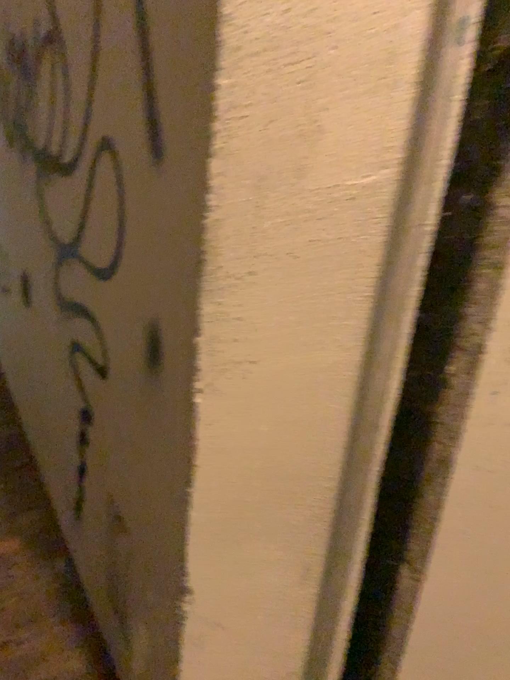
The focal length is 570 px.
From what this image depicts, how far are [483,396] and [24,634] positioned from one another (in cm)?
124

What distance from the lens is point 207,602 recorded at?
89 centimetres

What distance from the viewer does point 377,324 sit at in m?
0.79

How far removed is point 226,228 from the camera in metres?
0.69

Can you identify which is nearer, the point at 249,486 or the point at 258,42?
the point at 258,42

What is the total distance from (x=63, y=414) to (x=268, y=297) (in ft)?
4.83

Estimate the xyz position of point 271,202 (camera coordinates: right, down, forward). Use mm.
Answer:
(20, -154, 670)

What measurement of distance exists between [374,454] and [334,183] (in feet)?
1.31

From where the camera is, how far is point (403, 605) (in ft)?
3.42

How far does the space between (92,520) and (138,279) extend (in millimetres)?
740

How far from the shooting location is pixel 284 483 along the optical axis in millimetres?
833

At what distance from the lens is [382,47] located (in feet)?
2.07

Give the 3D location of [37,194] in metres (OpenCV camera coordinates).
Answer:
(-0.66, -0.42, 1.73)

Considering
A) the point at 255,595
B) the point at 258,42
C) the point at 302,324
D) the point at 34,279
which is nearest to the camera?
the point at 258,42

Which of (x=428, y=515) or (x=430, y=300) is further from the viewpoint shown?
(x=428, y=515)

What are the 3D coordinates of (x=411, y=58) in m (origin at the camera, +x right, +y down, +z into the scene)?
(0.18, -0.31, 0.65)

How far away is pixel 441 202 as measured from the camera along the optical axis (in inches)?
27.3

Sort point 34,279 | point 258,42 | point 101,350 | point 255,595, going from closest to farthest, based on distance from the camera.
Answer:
point 258,42, point 255,595, point 101,350, point 34,279

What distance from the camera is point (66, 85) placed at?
1.42 meters

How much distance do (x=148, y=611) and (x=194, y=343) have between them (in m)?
0.59

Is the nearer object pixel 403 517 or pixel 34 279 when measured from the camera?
pixel 403 517

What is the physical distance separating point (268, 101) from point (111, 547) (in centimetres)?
103

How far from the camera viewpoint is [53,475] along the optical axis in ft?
6.63
